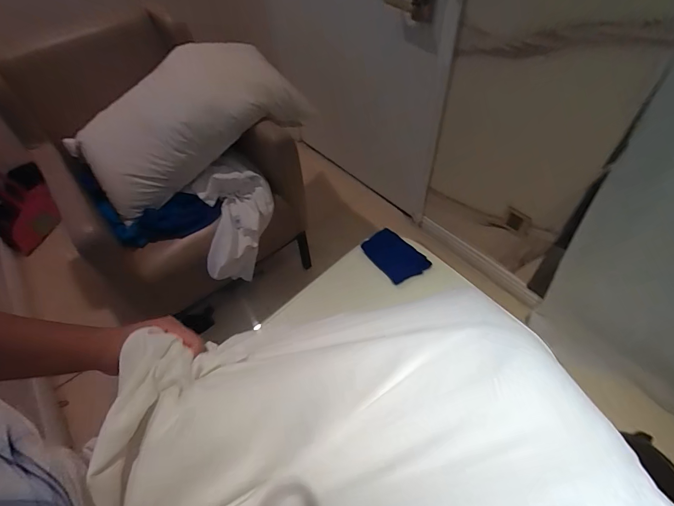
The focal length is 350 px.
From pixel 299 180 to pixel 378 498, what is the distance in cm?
107.2

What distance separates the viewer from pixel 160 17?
3.676 feet

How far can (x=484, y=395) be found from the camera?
394 mm

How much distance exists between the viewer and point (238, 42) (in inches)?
49.00

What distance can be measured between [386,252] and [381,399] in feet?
1.749

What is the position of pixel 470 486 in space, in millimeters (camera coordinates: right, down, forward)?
(129, 225, 340)

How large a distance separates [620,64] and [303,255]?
1.142 metres

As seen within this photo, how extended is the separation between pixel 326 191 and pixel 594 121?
1133 mm

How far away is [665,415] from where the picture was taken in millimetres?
1035

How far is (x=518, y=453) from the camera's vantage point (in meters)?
0.369

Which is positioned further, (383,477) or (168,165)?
(168,165)

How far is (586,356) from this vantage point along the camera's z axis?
3.795 feet

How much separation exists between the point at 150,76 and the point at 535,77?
1.204 metres

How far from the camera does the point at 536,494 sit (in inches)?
14.10

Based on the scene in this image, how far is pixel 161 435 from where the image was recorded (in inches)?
11.06

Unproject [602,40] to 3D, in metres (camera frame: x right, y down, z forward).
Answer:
(0.708, -0.566, 0.940)

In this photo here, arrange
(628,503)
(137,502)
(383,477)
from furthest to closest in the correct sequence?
(628,503), (383,477), (137,502)

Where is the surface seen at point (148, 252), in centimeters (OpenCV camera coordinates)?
(-57.6, -0.2, 107.3)

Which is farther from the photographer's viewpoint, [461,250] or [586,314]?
[461,250]

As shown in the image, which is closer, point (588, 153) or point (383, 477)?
point (383, 477)

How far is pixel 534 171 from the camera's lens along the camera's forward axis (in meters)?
1.255

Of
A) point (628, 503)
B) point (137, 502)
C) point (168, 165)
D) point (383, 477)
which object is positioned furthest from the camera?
point (168, 165)

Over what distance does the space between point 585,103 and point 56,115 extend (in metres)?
1.631
